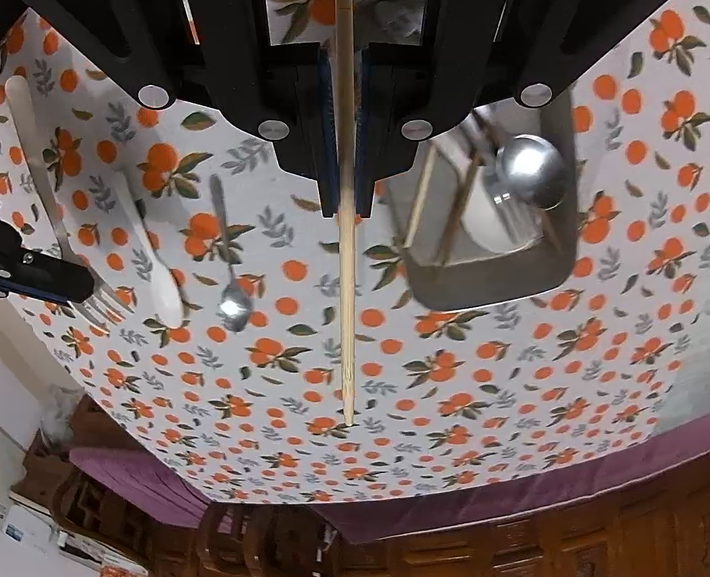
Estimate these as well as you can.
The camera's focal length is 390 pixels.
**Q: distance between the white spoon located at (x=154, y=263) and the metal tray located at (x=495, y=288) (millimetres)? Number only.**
289

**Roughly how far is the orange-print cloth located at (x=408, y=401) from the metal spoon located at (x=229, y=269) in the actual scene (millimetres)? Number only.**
243

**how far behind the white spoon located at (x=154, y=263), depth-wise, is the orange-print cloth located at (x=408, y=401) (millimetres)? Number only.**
105

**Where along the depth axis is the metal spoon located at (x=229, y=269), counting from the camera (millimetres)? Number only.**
322

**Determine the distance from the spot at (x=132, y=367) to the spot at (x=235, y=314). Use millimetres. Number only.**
209

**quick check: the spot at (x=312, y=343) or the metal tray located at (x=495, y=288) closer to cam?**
metal tray located at (x=495, y=288)

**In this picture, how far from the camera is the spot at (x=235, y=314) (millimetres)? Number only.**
327

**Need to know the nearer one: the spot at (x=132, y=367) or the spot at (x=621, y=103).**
spot at (x=621, y=103)

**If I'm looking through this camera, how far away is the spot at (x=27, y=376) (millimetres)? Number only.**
1272

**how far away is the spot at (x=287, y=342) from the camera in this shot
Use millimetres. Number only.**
372

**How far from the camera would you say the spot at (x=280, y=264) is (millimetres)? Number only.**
317

